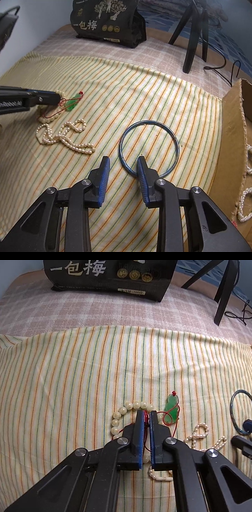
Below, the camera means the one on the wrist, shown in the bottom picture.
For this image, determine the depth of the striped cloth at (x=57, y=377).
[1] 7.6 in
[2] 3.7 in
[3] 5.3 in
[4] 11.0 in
[3]
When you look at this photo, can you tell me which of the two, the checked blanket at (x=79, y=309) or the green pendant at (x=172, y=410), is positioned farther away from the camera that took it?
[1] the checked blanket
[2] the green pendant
[1]
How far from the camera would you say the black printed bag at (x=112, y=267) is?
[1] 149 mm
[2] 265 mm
[1]
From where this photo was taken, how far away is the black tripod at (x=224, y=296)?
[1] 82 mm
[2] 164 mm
[2]
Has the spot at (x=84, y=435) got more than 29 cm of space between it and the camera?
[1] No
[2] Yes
[1]
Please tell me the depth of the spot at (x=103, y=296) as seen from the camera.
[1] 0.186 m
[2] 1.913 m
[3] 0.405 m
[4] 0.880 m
[1]
